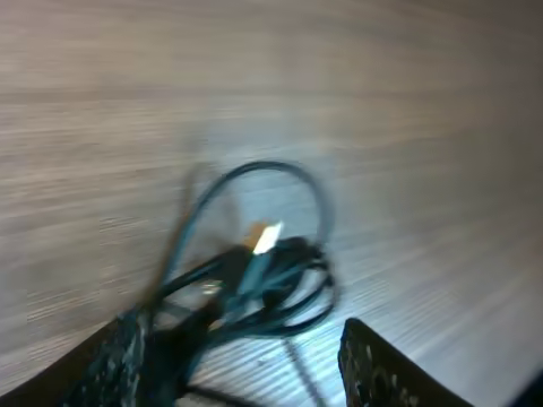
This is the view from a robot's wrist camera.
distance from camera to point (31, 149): 18.9 centimetres
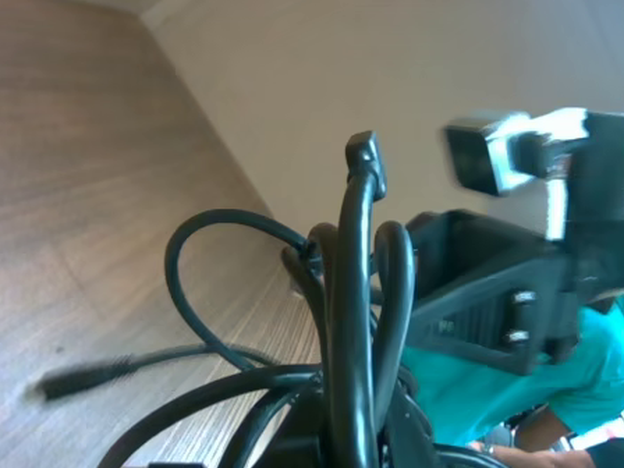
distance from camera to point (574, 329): 22.3 centimetres
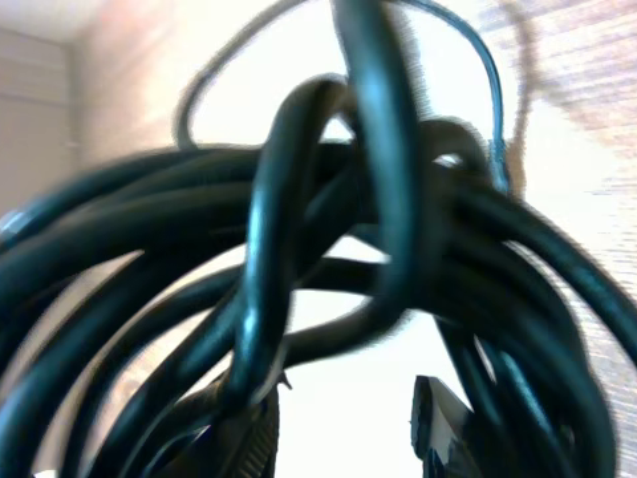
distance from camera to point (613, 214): 20.9 centimetres
